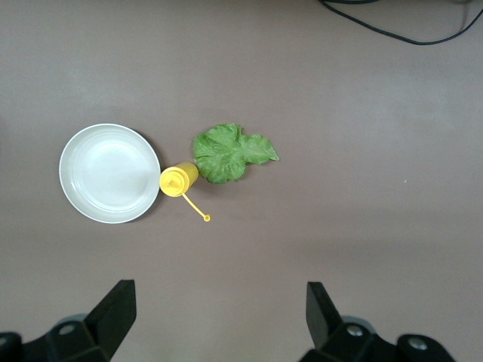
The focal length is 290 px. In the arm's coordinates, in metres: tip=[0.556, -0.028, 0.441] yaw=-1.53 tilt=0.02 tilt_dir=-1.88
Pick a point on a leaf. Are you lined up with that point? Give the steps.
Leaf: at (222, 150)
Where the gripper would land: (232, 185)
Error right in the picture ≈ -0.020 m
Error up in the picture ≈ 0.072 m
Picture right, in the arm's axes = (cos(yaw), sin(yaw)) = (cos(-1.53), sin(-1.53)) = (0.041, -0.999)
Picture up, in the arm's axes = (-sin(yaw), cos(yaw)) = (0.999, 0.041)
Move = error right · picture right + error up · picture up = -0.020 · (0.041, -0.999) + 0.072 · (0.999, 0.041) = (0.071, 0.023) m
Target = tip + move = (0.556, -0.028) + (0.071, 0.023) = (0.627, -0.005) m
Length of the move = √(0.071² + 0.023²) = 0.075 m
Lined up (within 0.02 m)? 0.075 ≥ 0.02, so no
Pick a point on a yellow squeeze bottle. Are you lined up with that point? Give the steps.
Yellow squeeze bottle: at (176, 179)
Where the gripper would land: (232, 185)
Error right in the picture ≈ -0.084 m
Error up in the picture ≈ 0.030 m
Picture right, in the arm's axes = (cos(yaw), sin(yaw)) = (cos(-1.53), sin(-1.53)) = (0.041, -0.999)
Picture up, in the arm's axes = (-sin(yaw), cos(yaw)) = (0.999, 0.041)
Move = error right · picture right + error up · picture up = -0.084 · (0.041, -0.999) + 0.030 · (0.999, 0.041) = (0.027, 0.085) m
Target = tip + move = (0.556, -0.028) + (0.027, 0.085) = (0.583, 0.057) m
Length of the move = √(0.027² + 0.085²) = 0.089 m
Lined up (within 0.02 m)? 0.089 ≥ 0.02, so no
